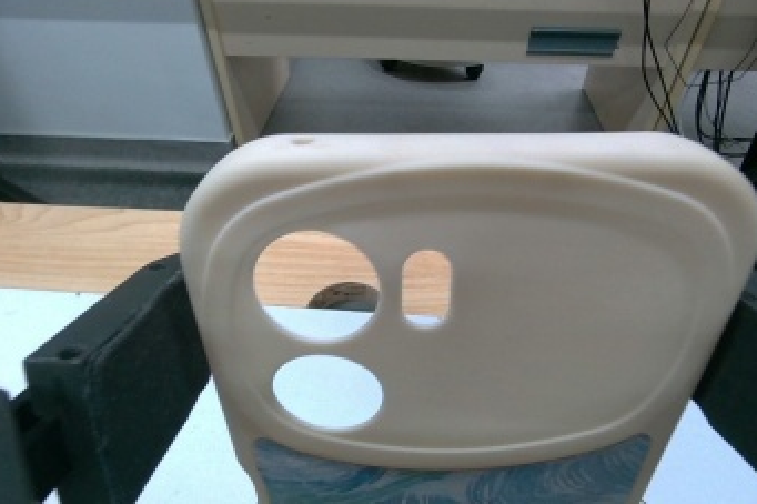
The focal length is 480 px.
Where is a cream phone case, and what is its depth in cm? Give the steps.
Pixel: (478, 305)
Edge pixels: (196, 318), (727, 318)
Apparent size = 727 - 196 = 531 px
True size ≈ 8.3 cm
Depth = focal length × true size / apparent size = 480 × 8.3 / 531 = 7.5 cm
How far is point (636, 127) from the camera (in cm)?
139.8
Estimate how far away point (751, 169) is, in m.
1.009
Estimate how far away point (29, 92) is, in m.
1.365
